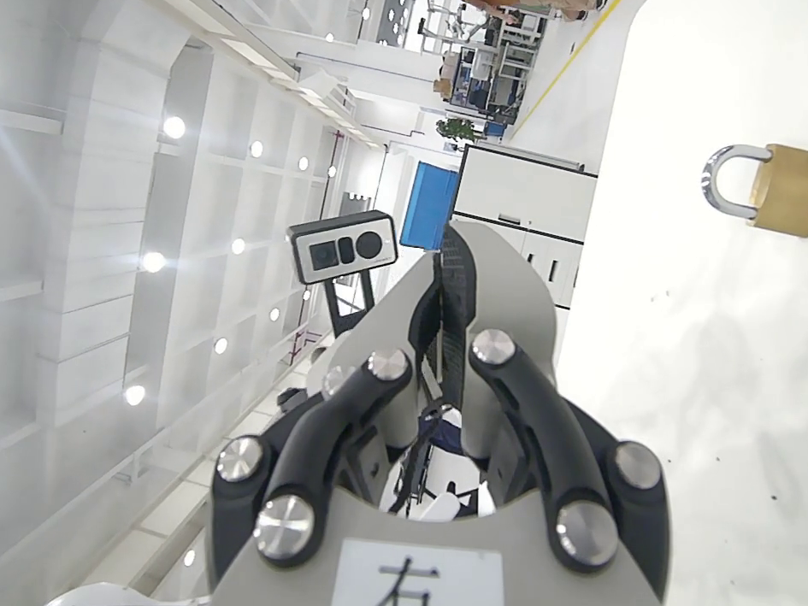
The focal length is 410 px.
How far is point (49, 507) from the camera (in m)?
3.033
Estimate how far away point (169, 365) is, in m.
4.095
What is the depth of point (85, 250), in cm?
305.6
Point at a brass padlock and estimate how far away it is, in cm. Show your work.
Pixel: (791, 178)
Edges: (753, 226), (773, 143)
Apparent size = √((773 - 753)² + (226 - 143)²) = 85 px
Actual size ≈ 4.3 cm
Depth = focal length × actual size / apparent size = 410 × 4.3 / 85 = 20.7 cm
